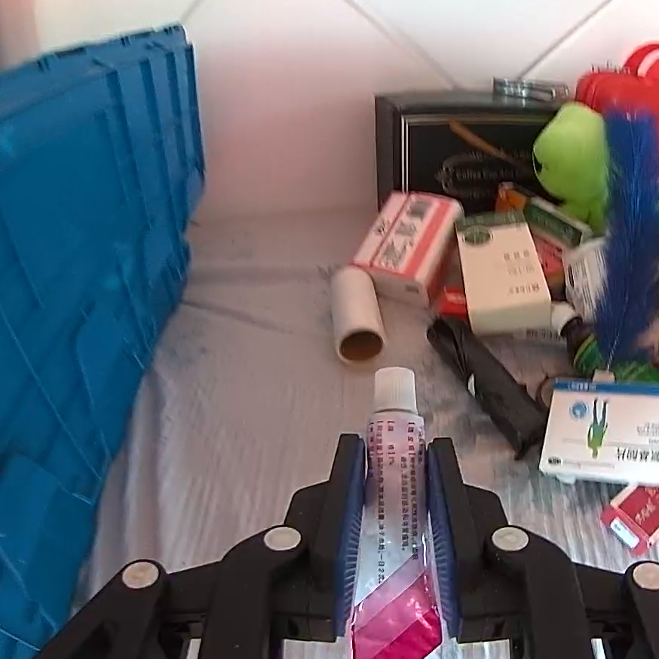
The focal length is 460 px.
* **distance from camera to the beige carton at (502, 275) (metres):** 0.417
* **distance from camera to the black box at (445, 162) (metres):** 0.539
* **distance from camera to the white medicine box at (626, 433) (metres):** 0.287
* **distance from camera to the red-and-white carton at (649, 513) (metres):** 0.261
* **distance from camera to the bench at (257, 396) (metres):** 0.390
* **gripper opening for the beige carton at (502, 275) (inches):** 3.0
